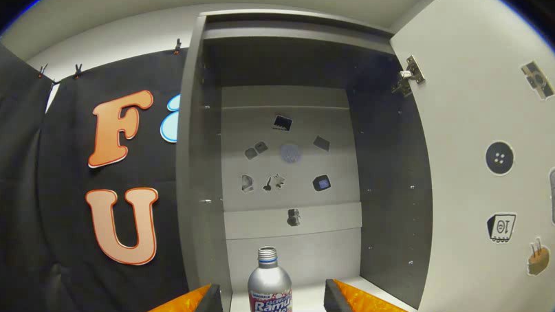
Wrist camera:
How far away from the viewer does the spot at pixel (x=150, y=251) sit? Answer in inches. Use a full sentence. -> Along the camera's viewing axis, the spot at pixel (x=150, y=251) is 23.7 in out.
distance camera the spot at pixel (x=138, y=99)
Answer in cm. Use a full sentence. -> The estimated depth of the spot at pixel (x=138, y=99) from the camera is 73.5 cm.
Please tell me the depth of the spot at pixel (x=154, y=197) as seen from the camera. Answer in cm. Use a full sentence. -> From the viewpoint of this photo, the spot at pixel (x=154, y=197) is 64.7 cm away.
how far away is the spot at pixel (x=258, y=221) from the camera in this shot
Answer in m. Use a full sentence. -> The z-distance from the camera to the spot at pixel (x=258, y=221) is 0.513 m.
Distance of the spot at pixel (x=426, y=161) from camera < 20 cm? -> no
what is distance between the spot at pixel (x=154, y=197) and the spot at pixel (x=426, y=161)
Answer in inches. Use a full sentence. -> The direct distance between the spot at pixel (x=154, y=197) and the spot at pixel (x=426, y=161) works out to 30.1 in.
